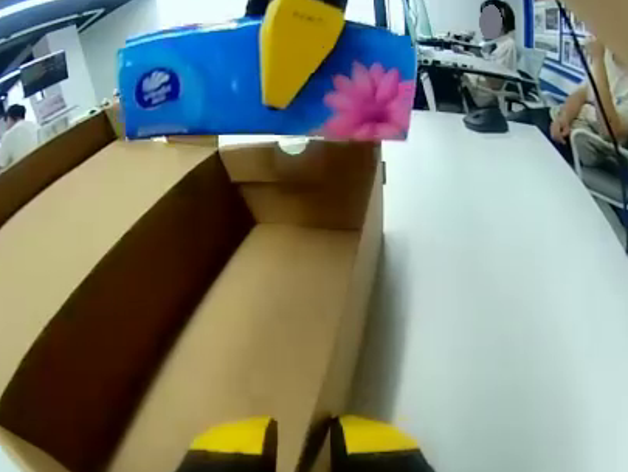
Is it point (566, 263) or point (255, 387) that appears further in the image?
point (566, 263)

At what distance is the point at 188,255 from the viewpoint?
0.26 metres

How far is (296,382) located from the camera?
0.19 meters

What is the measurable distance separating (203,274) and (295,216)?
0.10 meters

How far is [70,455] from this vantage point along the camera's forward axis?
122 mm

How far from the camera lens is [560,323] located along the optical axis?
197 millimetres

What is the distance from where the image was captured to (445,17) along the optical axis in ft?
10.55

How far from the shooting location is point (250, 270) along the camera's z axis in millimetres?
284

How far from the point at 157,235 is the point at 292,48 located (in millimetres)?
172

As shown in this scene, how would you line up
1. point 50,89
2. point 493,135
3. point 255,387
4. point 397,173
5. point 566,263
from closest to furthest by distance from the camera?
point 255,387
point 566,263
point 397,173
point 493,135
point 50,89

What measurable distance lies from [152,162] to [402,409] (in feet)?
0.93

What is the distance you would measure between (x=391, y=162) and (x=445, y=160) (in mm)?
81

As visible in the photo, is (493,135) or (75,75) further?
(75,75)

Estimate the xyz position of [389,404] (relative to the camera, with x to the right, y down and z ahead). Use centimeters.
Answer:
(4.7, 10.0, 17.4)

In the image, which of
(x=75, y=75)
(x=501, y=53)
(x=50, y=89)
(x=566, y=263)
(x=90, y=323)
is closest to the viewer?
(x=90, y=323)

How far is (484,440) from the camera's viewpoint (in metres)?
0.14

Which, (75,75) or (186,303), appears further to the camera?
(75,75)

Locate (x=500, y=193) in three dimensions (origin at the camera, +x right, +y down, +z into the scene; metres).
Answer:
(0.229, -0.058, 0.354)

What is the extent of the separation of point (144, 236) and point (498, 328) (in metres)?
0.27

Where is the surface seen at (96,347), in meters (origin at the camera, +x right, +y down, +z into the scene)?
(-0.136, 0.066, 0.163)

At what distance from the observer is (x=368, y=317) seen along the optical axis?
0.756 feet

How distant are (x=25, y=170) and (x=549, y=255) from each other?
19.98 inches

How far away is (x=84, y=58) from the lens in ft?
13.05
